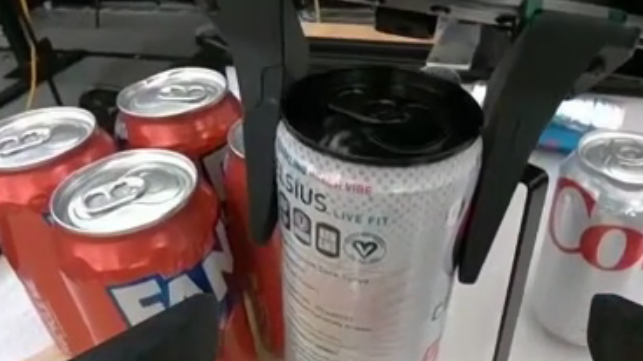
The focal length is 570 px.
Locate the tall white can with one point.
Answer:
(369, 292)

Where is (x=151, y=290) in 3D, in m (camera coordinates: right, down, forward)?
(-0.062, 0.040, 0.206)

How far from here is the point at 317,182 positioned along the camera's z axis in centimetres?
14.1

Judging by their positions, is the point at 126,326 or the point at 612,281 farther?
the point at 612,281

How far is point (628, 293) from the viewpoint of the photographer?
0.31 meters

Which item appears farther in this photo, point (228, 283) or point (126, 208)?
point (228, 283)

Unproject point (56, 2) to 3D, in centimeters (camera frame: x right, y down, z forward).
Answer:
(-157.2, -105.5, 350.2)

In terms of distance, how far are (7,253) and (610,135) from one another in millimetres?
312

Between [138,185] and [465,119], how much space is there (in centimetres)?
12.7

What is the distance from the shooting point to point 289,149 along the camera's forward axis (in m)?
0.15

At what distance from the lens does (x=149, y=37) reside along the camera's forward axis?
10.961 feet

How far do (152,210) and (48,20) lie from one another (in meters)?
3.91

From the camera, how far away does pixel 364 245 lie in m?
0.14

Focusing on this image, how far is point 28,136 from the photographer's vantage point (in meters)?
0.26

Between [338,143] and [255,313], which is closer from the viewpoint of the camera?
[338,143]

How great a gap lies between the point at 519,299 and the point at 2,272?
1.285 feet

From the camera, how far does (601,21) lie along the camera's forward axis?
0.15 meters

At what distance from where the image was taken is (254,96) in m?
0.17
